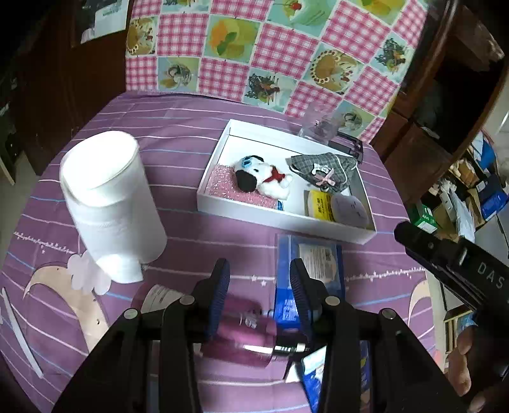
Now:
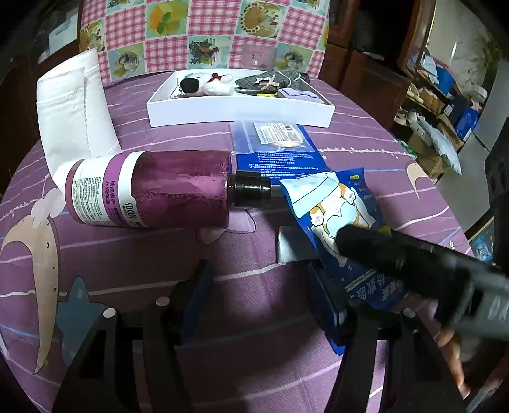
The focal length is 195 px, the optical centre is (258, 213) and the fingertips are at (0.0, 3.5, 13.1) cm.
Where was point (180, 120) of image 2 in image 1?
[229, 216]
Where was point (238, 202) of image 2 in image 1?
[272, 355]
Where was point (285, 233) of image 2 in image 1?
[294, 365]
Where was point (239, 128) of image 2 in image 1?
[285, 248]
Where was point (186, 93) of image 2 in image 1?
[241, 190]
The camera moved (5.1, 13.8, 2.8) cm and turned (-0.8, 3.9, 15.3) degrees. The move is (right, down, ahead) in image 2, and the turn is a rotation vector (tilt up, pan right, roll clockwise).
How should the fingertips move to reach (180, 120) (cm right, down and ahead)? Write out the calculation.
In image 1: (229, 216)
Lens distortion: too large to triangulate
Estimated depth ≈ 22.7 cm
Right of the camera ≈ -10.6 cm
Down from the camera ≈ -12.5 cm
From the fingertips = (right, down, depth) - fingertips = (-10.6, -12.5, 22.7) - (0.0, 3.5, 13.1) = (-10.6, -16.0, 9.6) cm
If I closed now, would that point be between the fingertips? no
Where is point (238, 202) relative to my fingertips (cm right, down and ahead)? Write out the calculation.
In image 1: (272, 355)
Lens distortion: too large to triangulate
Estimated depth ≈ 12.8 cm
Right of the camera = (x - centre x) × depth / focal length = (238 - 258) × 12.8 / 195 = -1.3 cm
Down from the camera = (y - centre y) × depth / focal length = (202 - 213) × 12.8 / 195 = -0.7 cm
From the fingertips = (right, down, depth) - fingertips = (-1.3, -0.7, 12.8) - (0.0, 3.5, 13.1) = (-1.3, -4.2, -0.3) cm
If I closed now, would that point be between the fingertips? no
